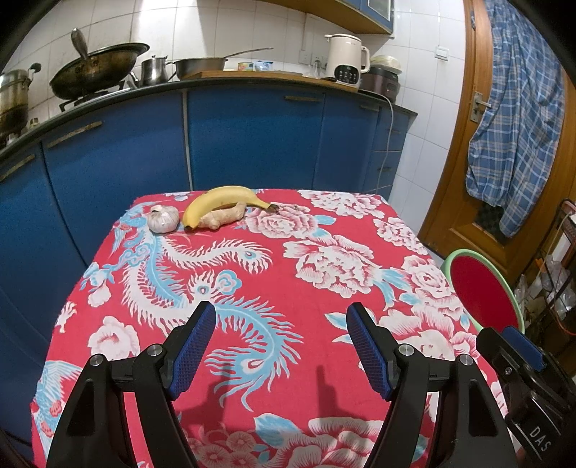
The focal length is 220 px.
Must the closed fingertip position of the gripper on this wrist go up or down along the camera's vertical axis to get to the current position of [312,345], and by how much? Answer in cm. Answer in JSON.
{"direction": "down", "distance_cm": 6.3}

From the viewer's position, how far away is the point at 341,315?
0.758 feet

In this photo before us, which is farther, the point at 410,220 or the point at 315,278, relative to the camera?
the point at 410,220

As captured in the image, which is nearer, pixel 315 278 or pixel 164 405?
pixel 164 405

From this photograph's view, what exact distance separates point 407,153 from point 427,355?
1347 mm

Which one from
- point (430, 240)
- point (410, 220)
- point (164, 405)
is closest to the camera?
point (164, 405)

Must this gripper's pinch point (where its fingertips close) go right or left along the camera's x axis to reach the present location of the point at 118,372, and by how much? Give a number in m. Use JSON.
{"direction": "left", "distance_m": 0.064}

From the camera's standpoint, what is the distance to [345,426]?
5.39 inches

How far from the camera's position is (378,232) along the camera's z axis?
1.192ft

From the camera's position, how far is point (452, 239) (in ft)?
3.529

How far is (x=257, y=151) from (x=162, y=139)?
11.34 inches

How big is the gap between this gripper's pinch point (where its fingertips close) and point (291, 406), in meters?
0.104

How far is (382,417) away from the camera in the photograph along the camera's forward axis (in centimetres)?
14.0

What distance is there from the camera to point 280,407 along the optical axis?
152mm

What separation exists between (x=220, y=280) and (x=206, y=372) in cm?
11.6

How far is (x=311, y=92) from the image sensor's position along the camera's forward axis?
0.593m

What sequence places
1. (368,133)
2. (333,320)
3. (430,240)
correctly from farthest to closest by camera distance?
1. (430,240)
2. (368,133)
3. (333,320)

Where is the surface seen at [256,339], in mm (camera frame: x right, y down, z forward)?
(-26, 91, 203)

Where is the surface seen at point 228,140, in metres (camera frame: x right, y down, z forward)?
(-0.149, -0.292, 0.551)

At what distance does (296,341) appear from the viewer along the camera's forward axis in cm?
20.5

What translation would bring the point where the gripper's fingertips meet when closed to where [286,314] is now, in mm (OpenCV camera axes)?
(4, 38, 99)

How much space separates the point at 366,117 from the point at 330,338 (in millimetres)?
943

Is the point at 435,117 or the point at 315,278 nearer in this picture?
the point at 315,278

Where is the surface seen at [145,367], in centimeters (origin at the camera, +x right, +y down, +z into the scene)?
(-5.0, 4.4, 6.0)

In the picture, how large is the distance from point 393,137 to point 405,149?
0.198 meters

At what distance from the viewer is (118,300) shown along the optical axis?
0.214 m

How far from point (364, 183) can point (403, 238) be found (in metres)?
0.814
